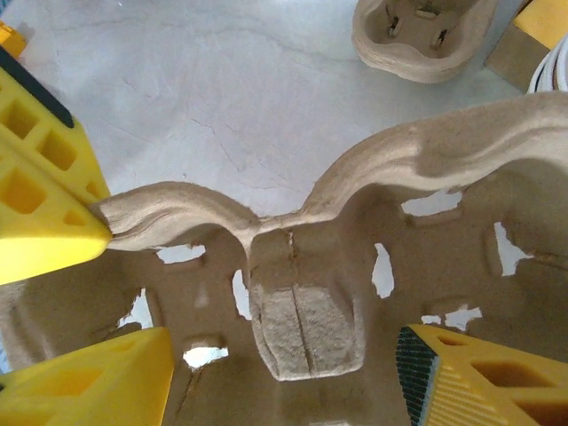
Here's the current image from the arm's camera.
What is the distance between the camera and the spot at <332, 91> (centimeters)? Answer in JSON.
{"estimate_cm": 35.5}

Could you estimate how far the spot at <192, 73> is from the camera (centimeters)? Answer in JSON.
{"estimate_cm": 39.7}

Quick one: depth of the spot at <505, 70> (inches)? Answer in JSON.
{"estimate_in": 12.2}

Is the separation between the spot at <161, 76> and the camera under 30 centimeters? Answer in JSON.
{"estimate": false}

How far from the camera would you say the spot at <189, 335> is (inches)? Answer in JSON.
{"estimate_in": 6.0}

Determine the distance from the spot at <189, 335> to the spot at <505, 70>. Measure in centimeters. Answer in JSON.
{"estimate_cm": 34.0}

